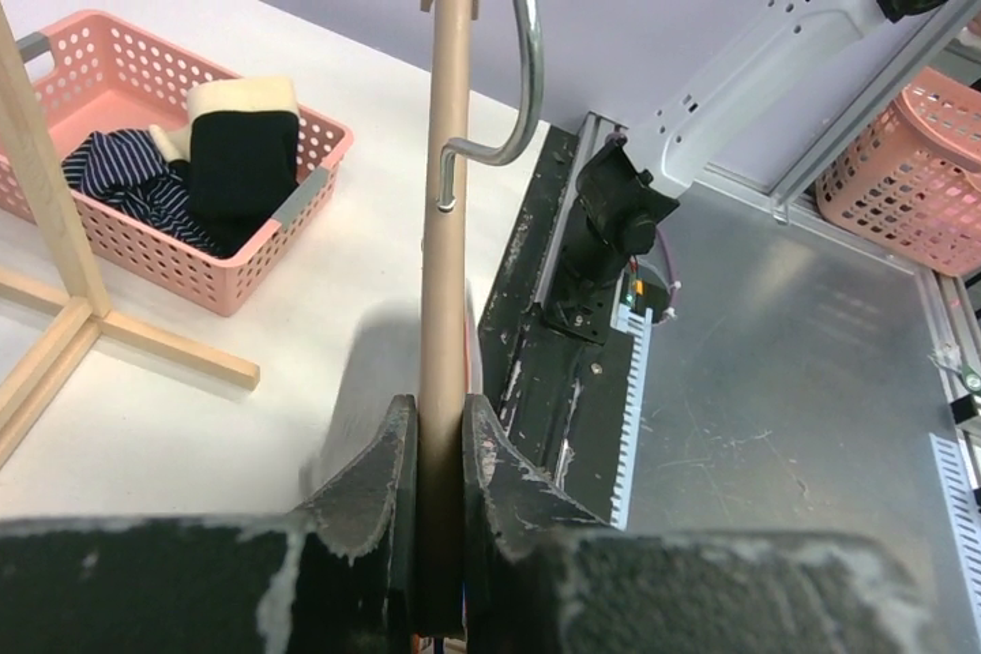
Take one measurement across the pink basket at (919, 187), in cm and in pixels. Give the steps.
True size ≈ 24.7 cm
Edge pixels: (899, 252), (973, 90)
Size in the image = √((973 - 899)² + (252 - 90)²) = 178 px
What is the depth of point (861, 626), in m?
0.035
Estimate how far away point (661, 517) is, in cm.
50.5
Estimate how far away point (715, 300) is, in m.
0.683
